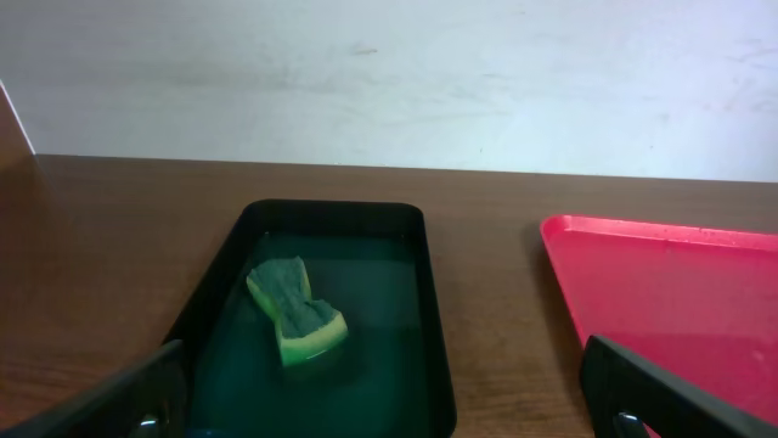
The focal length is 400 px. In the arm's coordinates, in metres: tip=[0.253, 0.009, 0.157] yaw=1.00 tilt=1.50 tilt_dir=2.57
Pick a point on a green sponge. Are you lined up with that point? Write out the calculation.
Green sponge: at (311, 330)
Spot straight below the gripper: below the picture
Gap right in the picture ≈ -0.049 m
Gap up in the picture ≈ 0.142 m
Picture right, in the arm's axes = (cos(yaw), sin(yaw)) = (cos(1.00), sin(1.00)) = (0.540, 0.841)
Picture up, in the arm's axes = (-sin(yaw), cos(yaw)) = (-0.841, 0.540)
Move = gap right * picture right + gap up * picture up = -0.049 * (0.540, 0.841) + 0.142 * (-0.841, 0.540) = (-0.146, 0.035) m
New position = tip + move = (0.253, 0.009) + (-0.146, 0.035) = (0.107, 0.044) m
Distance to move = sqrt((-0.146)^2 + 0.035^2) = 0.150 m
Lined up (within 0.02 m)? 0.150 >= 0.02, so no
